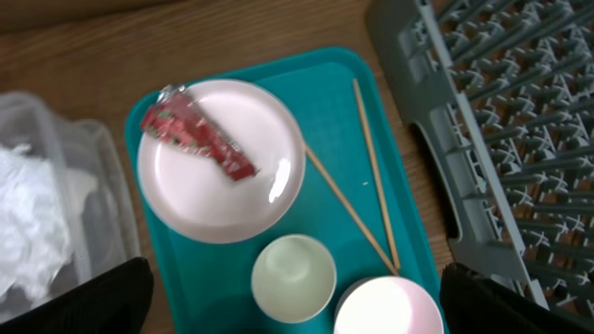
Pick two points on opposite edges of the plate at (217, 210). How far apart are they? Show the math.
True size ≈ 18.8 cm
Edges: (165, 224), (282, 103)
Size in pixels = √((282 − 165)² + (224 − 103)²) = 168 px
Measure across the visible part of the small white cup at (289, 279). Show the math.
True size ≈ 7.7 cm
Edges: (251, 279), (336, 279)
Size in pixels = 336 − 251 = 85 px
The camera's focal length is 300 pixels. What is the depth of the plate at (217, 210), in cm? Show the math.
Depth = focal length × true size ÷ size in pixels = 300 × 18.8 ÷ 168 = 33.6 cm
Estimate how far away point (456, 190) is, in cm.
33.5
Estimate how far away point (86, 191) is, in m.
0.315
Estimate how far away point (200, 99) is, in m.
0.346
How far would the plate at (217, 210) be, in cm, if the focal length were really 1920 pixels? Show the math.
Depth = focal length × true size ÷ size in pixels = 1920 × 18.8 ÷ 168 = 214.9 cm
